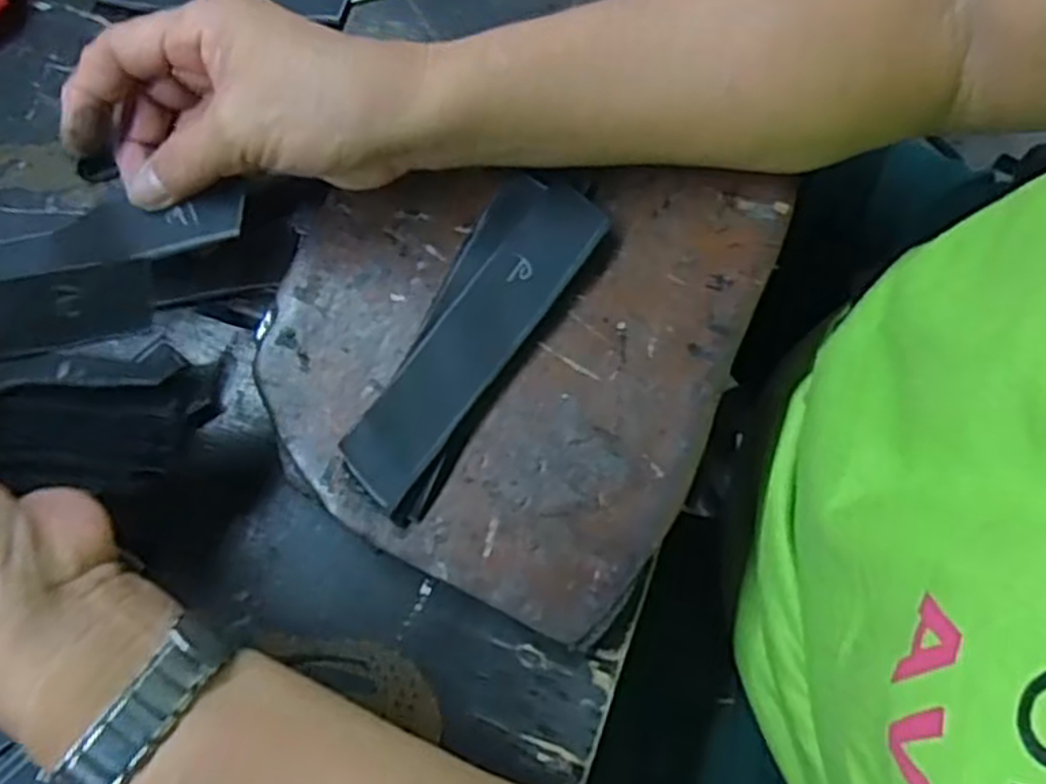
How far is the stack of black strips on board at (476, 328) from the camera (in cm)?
32.4
